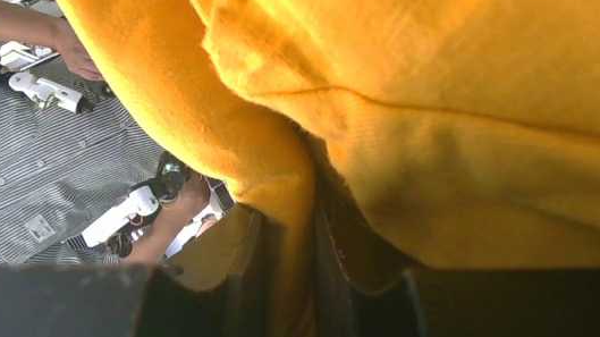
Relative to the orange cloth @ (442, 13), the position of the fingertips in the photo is lower.
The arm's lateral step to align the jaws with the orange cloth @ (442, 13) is 0.025 meters to the right.
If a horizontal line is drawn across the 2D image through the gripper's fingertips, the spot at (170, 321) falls below it.
